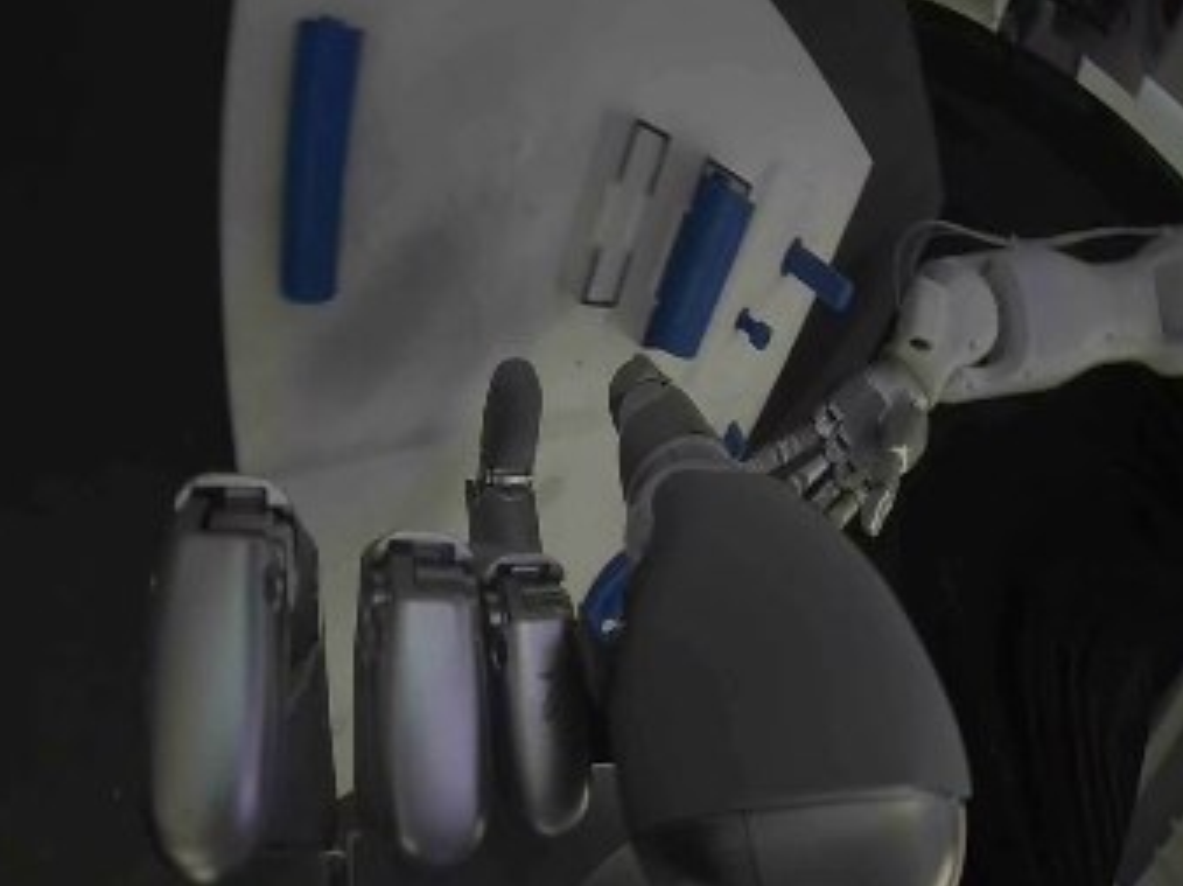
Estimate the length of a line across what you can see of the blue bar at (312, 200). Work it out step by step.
Actual size ≈ 5.0 cm
Endpoints: (302, 303), (331, 17)
Apparent size = √((331 − 302)² + (303 − 17)²) = 287 px
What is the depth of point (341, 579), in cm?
16.3
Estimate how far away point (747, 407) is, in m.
0.35
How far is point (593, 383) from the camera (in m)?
0.21
